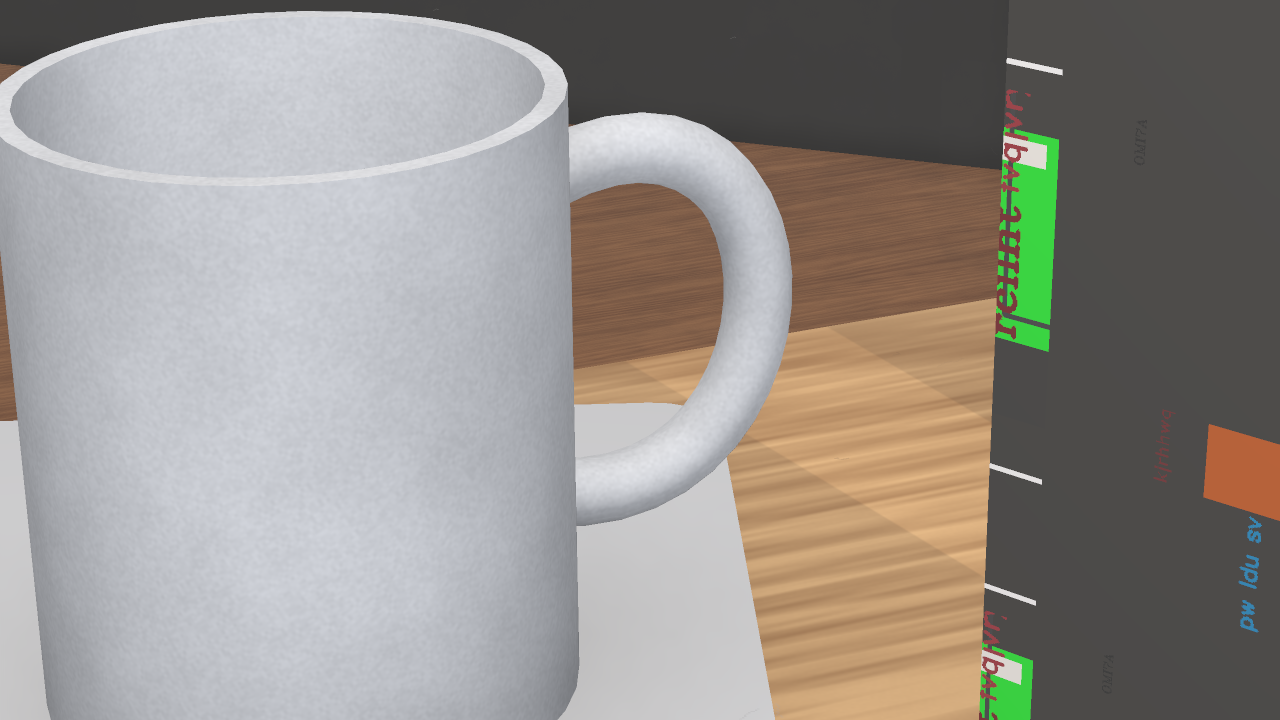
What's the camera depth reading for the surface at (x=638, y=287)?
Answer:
2586 mm
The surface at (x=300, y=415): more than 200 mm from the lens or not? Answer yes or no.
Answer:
yes
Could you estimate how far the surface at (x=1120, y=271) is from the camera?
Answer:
267 mm
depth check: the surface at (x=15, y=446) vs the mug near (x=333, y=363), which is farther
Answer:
the surface at (x=15, y=446)
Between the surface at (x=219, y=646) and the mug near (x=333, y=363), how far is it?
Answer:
42 mm
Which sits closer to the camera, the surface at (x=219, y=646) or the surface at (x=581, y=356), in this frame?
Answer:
the surface at (x=219, y=646)
